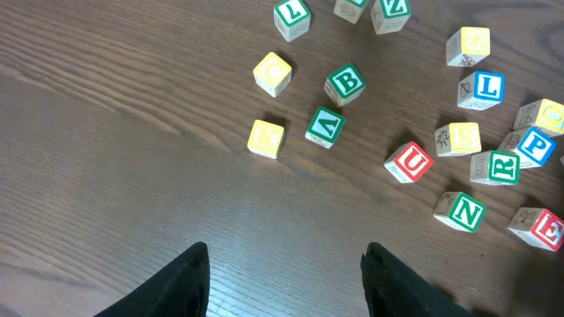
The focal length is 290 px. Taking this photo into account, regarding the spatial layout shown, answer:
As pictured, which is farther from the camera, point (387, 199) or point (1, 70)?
point (1, 70)

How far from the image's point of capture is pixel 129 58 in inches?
12.98

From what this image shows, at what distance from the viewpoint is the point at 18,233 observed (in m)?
0.305

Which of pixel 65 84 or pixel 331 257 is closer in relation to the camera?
pixel 331 257

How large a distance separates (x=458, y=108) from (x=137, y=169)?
36.2cm

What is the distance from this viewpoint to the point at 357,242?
30.1 cm

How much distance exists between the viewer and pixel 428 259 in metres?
0.298

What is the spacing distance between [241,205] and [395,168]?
0.165 m

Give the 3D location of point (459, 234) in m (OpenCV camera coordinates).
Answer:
(0.186, 0.081, 0.301)

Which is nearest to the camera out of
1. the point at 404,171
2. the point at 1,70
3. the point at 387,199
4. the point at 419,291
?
the point at 419,291

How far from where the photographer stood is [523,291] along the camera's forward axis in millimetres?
293

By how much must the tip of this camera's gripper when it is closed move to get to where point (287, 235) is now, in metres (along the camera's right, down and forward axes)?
(0.004, 0.047, 0.207)

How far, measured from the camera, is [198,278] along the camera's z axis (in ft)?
0.284

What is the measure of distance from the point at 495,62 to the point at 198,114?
34.4 cm

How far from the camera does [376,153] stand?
1.026ft

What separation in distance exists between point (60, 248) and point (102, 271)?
5.3cm

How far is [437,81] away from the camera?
323mm

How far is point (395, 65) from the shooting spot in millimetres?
325

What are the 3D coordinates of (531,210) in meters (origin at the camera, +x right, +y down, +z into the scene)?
(0.251, 0.052, 0.287)

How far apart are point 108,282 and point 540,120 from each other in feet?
1.554

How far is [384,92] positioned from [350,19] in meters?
0.094

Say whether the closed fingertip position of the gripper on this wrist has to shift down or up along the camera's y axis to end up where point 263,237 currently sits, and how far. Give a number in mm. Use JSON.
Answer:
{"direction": "down", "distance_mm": 49}

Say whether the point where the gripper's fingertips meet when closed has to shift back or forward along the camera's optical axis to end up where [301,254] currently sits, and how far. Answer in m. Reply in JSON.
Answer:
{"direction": "forward", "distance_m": 0.205}

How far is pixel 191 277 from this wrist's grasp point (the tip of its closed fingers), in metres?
0.029

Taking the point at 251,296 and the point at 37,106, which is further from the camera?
the point at 37,106

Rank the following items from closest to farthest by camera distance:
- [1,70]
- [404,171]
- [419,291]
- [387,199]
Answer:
[419,291] < [404,171] < [387,199] < [1,70]

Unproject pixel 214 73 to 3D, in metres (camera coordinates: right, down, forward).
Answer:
(-0.080, -0.097, 0.326)
